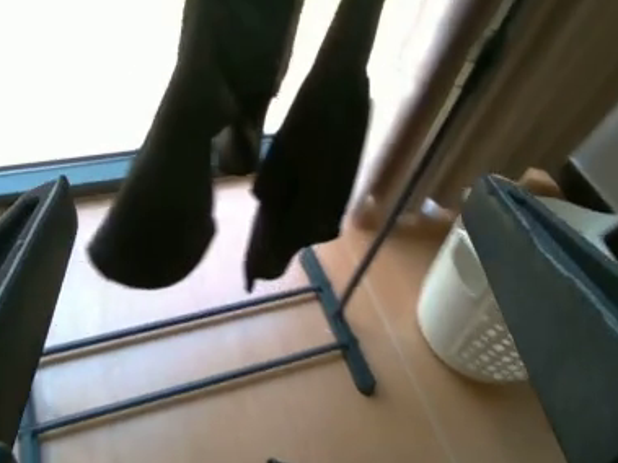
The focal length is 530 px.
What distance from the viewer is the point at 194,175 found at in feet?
1.861

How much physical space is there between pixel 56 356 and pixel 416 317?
0.948 m

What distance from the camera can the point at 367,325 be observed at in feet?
4.763

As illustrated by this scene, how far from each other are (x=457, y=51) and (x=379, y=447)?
935 millimetres

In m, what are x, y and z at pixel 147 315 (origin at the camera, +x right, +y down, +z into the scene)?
(-0.407, 0.211, 1.291)

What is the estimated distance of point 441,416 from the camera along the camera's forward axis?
1338 mm

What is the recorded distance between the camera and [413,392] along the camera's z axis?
4.460 feet

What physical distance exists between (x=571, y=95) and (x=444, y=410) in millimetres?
846

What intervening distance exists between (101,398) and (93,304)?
245 mm

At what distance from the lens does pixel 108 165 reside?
4.754ft

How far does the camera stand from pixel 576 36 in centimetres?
119.8

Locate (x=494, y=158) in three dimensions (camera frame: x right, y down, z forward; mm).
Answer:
(470, -188, 1420)

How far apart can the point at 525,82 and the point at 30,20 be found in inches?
44.87

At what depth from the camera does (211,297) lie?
1.370m

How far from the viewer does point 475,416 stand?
1360mm

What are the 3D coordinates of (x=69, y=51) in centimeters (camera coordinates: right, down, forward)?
(-58.2, -44.0, 120.1)

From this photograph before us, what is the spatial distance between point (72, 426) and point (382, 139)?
1.080 metres

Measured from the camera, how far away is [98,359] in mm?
1200
